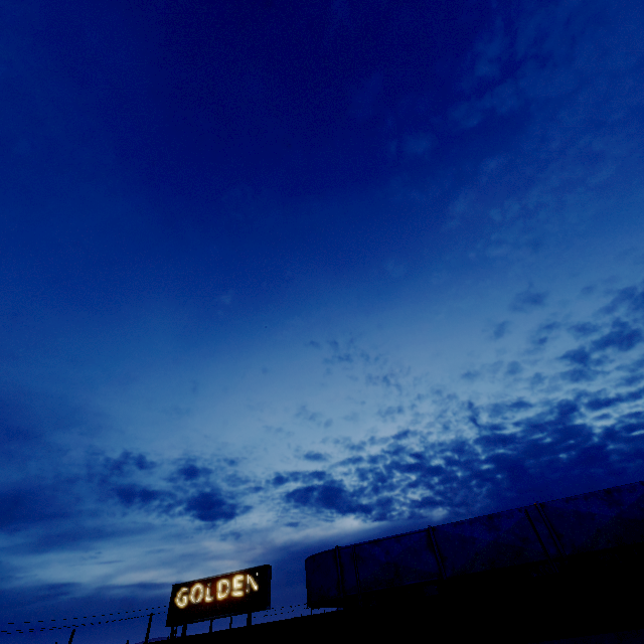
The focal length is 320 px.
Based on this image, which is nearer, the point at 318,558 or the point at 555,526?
the point at 555,526

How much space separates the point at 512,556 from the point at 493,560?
0.16m

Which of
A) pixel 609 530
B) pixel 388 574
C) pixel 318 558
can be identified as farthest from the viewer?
pixel 318 558

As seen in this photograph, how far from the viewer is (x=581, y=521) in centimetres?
275

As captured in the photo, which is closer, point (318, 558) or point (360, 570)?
point (360, 570)

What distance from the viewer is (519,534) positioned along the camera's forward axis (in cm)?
287

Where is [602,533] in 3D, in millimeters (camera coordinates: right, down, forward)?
(2313, 1749, 2658)

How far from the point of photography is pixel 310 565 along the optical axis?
351 centimetres

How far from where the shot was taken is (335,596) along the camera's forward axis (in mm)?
3150

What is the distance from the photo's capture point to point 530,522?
113 inches

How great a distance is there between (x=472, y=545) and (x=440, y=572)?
1.24 ft

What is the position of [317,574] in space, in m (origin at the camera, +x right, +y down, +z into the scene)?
(-0.05, 2.64, 3.38)

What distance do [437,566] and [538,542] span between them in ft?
2.95

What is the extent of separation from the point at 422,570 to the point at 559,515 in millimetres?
1319

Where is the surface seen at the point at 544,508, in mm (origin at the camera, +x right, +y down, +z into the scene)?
(2009, 1682, 2902)

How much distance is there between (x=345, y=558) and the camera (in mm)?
3305

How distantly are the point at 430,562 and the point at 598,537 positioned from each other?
1.40m

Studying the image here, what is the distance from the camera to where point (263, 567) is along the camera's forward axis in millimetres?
14883

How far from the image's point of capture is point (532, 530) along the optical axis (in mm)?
2846

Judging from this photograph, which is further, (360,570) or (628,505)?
(360,570)

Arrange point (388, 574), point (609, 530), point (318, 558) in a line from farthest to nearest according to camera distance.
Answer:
point (318, 558) > point (388, 574) > point (609, 530)

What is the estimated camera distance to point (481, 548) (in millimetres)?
2914

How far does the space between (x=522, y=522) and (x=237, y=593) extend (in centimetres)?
1667
